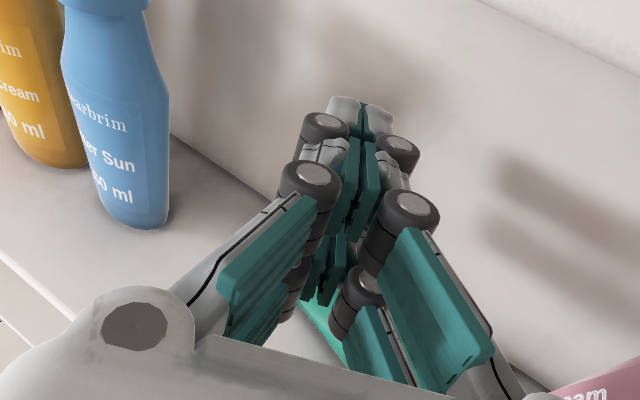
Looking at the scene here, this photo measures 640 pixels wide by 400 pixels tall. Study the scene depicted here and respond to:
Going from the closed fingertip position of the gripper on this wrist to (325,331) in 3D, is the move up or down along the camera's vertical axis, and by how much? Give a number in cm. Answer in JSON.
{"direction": "down", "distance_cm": 8.1}

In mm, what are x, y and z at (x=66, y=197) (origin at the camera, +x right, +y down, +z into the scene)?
(-155, -2, 239)

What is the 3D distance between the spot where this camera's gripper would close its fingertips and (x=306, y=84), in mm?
78

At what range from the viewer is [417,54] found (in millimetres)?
166

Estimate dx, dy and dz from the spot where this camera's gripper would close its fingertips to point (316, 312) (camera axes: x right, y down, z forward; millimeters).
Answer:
(-10, 72, 70)

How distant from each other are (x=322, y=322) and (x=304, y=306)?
14 mm

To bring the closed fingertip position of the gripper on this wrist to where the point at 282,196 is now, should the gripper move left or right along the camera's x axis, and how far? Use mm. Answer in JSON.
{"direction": "left", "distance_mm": 17}

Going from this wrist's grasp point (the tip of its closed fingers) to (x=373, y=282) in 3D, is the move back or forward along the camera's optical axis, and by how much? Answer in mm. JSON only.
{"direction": "back", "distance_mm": 38}

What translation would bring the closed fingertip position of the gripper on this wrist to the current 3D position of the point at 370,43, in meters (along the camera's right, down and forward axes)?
(0.014, -0.060, 0.026)

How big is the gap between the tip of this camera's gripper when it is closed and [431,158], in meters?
0.063

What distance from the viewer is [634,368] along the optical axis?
0.135 meters

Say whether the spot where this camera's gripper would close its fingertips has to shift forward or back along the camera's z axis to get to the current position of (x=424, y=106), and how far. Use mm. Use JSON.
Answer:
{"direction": "forward", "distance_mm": 29}

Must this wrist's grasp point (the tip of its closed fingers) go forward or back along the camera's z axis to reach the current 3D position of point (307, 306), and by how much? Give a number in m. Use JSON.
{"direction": "forward", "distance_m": 0.073}

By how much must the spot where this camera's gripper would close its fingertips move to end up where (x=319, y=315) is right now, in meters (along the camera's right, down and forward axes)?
(-0.009, 0.074, 0.069)

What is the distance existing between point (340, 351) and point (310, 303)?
32 mm

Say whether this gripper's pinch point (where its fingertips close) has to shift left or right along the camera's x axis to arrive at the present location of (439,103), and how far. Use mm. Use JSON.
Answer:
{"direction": "right", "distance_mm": 44}

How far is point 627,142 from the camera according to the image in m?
0.143

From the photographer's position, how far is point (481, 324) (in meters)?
0.070

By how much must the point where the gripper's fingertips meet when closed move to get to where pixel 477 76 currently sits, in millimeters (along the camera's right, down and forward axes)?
(55, -41, 10)
